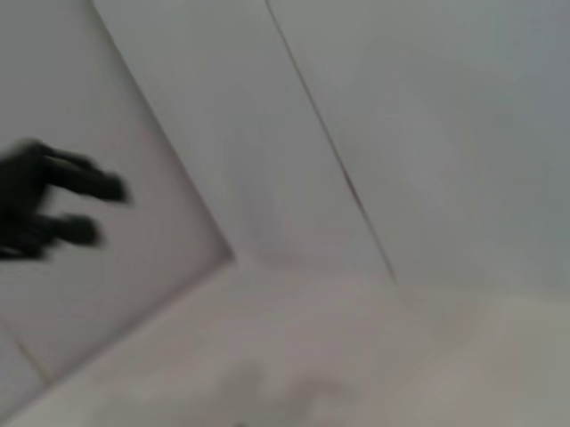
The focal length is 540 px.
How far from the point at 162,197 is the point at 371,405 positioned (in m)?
0.61

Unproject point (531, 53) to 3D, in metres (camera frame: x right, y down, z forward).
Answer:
(0.172, -0.115, 0.389)

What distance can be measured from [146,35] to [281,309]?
44.8cm

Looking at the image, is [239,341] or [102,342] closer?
[239,341]

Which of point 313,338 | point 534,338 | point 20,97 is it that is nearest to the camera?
point 534,338

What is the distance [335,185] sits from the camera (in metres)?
0.66

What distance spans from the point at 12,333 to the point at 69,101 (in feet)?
1.22

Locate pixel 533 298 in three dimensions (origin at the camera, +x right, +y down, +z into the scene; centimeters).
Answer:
(23.3, 8.0, 52.3)

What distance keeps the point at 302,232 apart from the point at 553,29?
0.48 m

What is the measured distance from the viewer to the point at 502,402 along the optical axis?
42.6cm

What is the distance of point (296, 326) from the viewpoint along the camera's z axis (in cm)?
67.9

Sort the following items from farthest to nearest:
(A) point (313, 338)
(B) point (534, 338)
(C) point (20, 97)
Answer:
(C) point (20, 97) > (A) point (313, 338) > (B) point (534, 338)

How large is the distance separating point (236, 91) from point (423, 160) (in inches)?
11.41

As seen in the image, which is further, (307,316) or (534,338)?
(307,316)

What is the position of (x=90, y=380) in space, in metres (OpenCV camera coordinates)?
(-0.296, 0.245, 0.803)

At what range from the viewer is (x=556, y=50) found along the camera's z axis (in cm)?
37.5

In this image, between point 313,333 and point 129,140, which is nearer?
point 313,333

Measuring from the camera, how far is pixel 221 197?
93.7 centimetres

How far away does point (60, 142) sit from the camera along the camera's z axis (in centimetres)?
86.9

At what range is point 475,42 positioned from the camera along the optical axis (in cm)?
41.6

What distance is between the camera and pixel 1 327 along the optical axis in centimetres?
81.3

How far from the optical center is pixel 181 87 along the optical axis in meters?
0.81

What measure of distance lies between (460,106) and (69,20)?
701 millimetres
